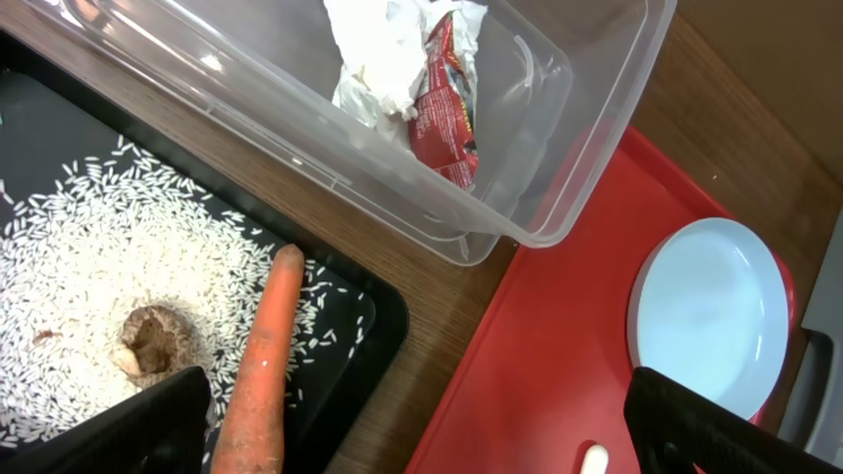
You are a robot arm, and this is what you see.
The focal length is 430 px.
How much higher or lower than the tool line is the red wrapper at (428, 79), as seen by the wrist camera? Give it in m. A rough figure will do. -> up by 0.05 metres
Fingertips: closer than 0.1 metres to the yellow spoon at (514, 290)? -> yellow spoon not visible
